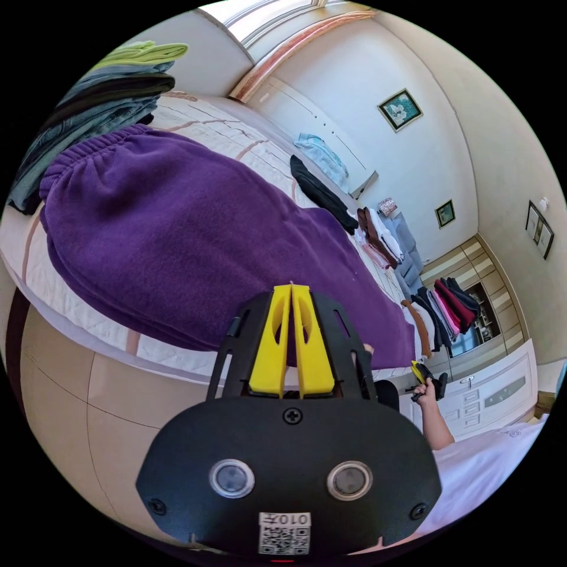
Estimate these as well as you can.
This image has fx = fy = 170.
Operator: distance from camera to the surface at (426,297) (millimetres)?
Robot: approximately 926mm
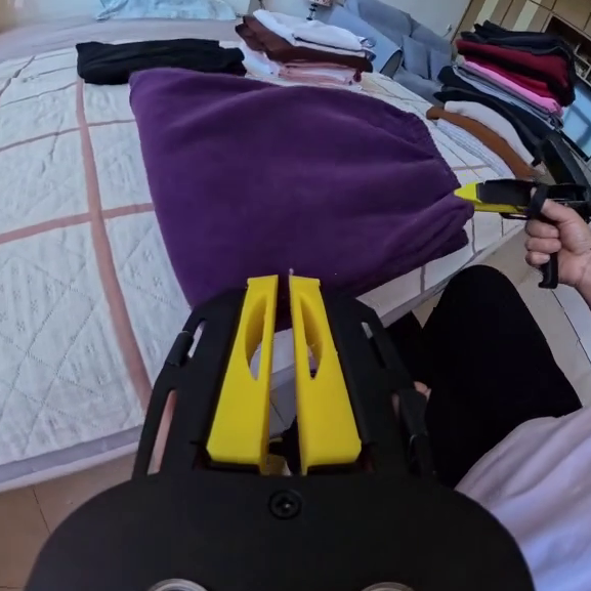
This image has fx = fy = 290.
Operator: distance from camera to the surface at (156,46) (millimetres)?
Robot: approximately 541mm
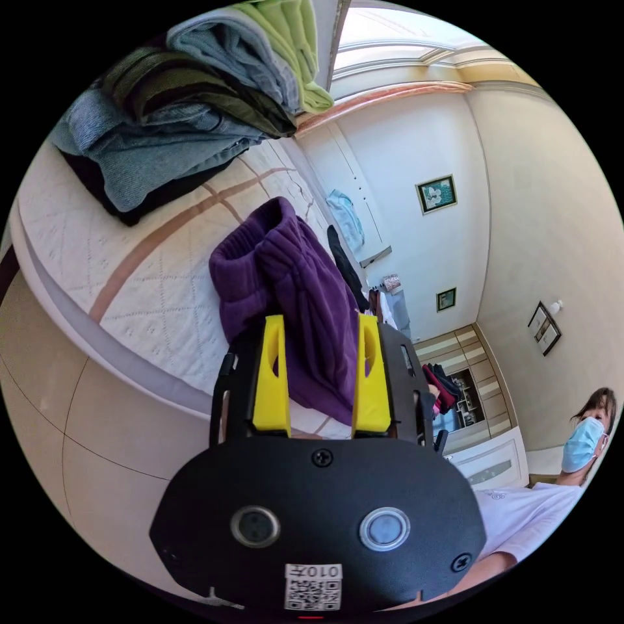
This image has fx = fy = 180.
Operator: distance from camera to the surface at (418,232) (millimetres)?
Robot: approximately 2650mm
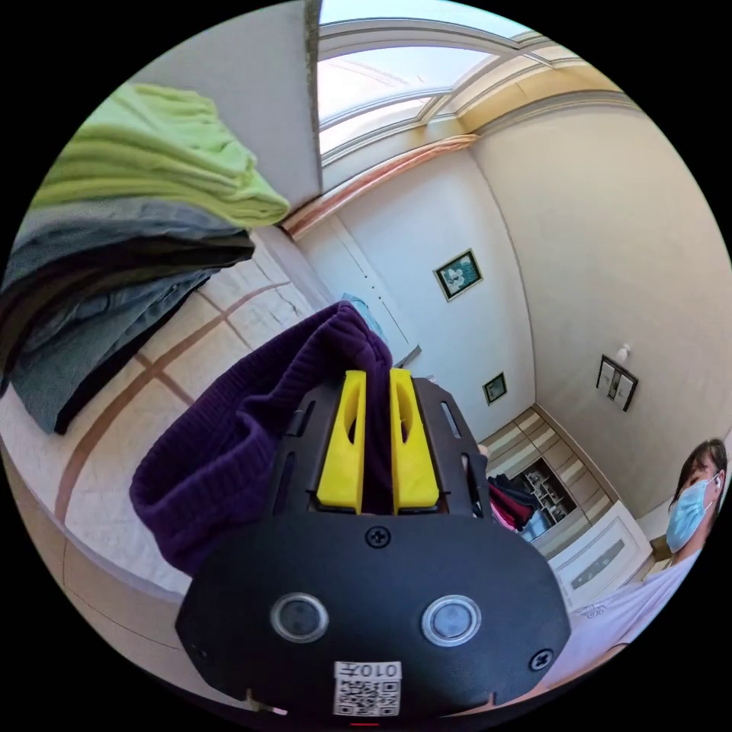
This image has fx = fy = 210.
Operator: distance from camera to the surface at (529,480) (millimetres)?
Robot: approximately 3826mm
